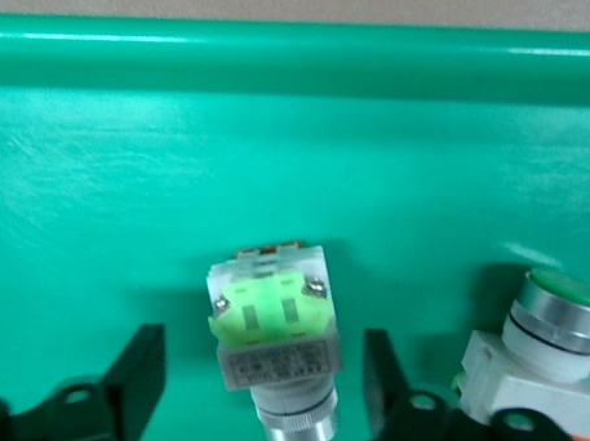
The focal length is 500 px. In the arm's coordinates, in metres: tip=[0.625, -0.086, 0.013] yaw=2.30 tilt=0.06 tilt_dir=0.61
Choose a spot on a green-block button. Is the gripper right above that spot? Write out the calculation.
Green-block button: at (279, 351)
Where the gripper would land: (263, 369)
Error right in the picture ≈ 0.006 m
Error up in the picture ≈ 0.015 m
Picture right, in the arm's axes = (cos(yaw), sin(yaw)) = (cos(2.30), sin(2.30)) = (-0.666, 0.746)
Picture up, in the arm's axes = (-sin(yaw), cos(yaw)) = (-0.746, -0.666)
Move = error right × picture right + error up × picture up = 0.006 × (-0.666, 0.746) + 0.015 × (-0.746, -0.666) = (-0.015, -0.006) m
New position = tip + move = (0.625, -0.086) + (-0.015, -0.006) = (0.610, -0.092) m
Distance to move = √((-0.015)² + (-0.006)²) = 0.016 m
Lined up (within 0.02 m)? 0.016 < 0.02, so yes
